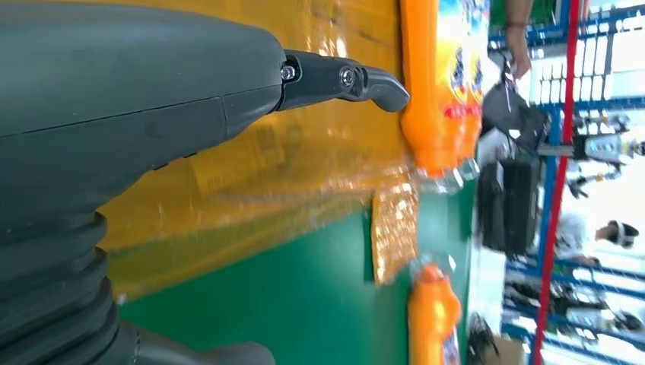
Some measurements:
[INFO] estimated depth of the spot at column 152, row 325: 185 millimeters
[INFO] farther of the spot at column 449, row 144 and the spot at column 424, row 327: the spot at column 424, row 327
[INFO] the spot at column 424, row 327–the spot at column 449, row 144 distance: 259 millimeters
